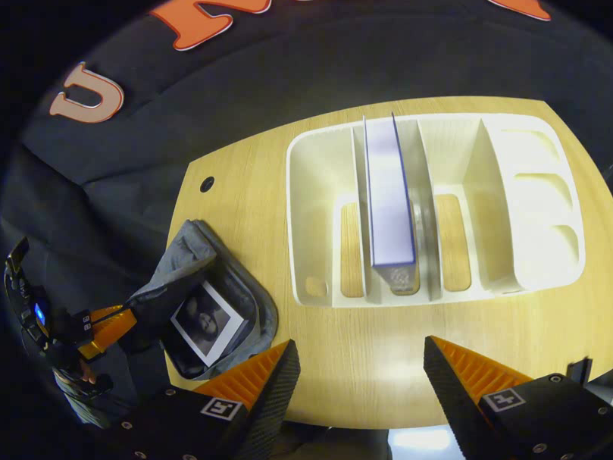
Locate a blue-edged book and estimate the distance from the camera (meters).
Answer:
[390, 197], 0.168 meters

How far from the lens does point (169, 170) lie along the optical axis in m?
0.784

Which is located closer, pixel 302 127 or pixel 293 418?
pixel 293 418

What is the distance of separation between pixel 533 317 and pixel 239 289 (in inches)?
20.21

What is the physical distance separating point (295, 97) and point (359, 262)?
434mm

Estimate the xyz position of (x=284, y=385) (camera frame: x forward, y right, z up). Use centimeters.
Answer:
(10.5, -1.6, -9.2)

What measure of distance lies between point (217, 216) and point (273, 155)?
0.220 meters

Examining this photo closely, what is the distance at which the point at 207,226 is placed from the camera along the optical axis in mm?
574

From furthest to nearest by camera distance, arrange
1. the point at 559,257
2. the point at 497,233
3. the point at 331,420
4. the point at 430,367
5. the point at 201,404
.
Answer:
the point at 331,420 > the point at 497,233 > the point at 559,257 > the point at 430,367 > the point at 201,404

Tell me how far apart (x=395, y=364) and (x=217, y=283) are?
14.71 inches

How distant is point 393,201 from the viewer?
16.5cm

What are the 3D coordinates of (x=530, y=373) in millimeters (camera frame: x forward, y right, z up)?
(185, 334, -251)

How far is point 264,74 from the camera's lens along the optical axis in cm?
39.3

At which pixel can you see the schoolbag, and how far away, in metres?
(242, 311), 0.418 metres

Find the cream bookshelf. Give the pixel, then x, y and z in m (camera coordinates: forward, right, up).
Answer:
[523,204], at (0.176, 0.220, 0.038)

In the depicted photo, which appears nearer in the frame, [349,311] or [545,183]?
[545,183]

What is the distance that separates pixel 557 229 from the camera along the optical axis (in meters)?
0.155

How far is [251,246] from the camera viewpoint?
502 mm

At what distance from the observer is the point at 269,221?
0.505 meters

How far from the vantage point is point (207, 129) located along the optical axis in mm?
579
